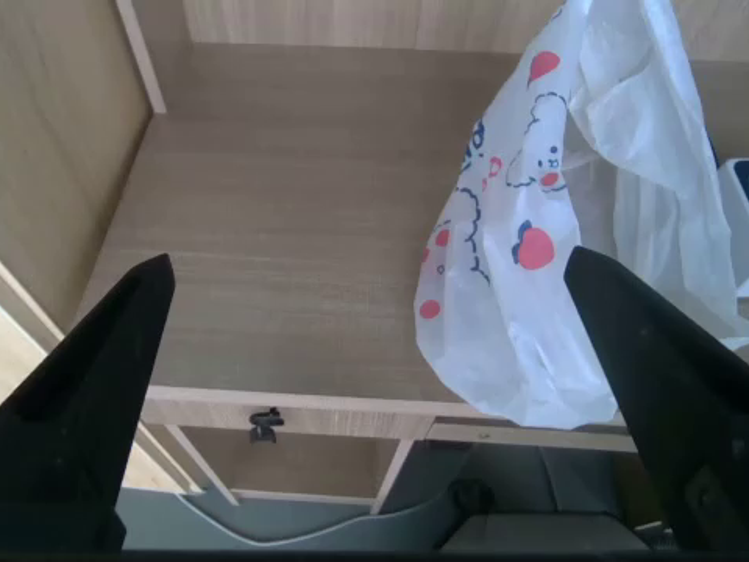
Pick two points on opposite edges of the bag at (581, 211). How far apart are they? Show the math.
Real size: about 24.1 cm
Edges: (424, 255), (716, 175)
Size in pixels = sqrt((716 - 424)^2 + (255 - 175)^2) = 303 px
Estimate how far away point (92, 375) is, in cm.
8.9
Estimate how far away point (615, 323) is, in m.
0.11
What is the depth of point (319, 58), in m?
0.66
